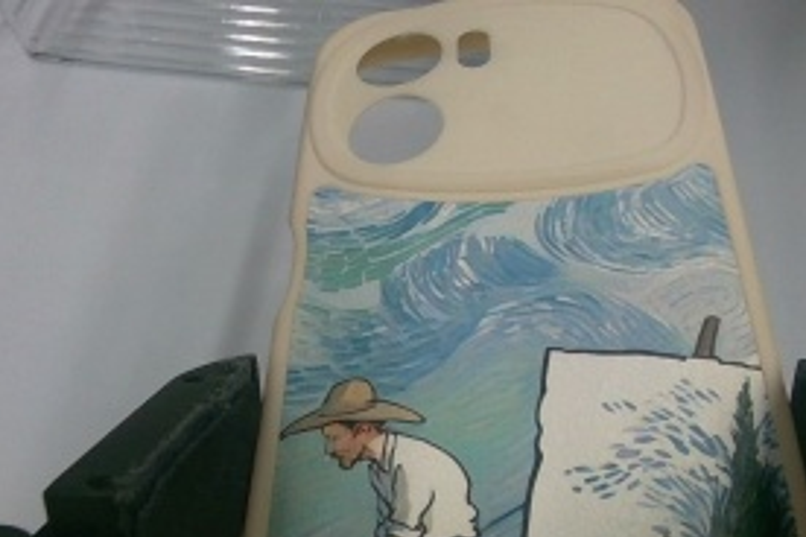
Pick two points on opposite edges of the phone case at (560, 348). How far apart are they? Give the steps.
Physical size: about 6.9 cm
Opposite edges: (272, 347), (774, 350)
Apparent size = sqrt((774 - 272)^2 + (350 - 347)^2) = 502 px
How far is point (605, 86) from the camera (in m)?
0.110
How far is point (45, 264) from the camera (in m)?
0.232
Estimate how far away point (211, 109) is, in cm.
27.2
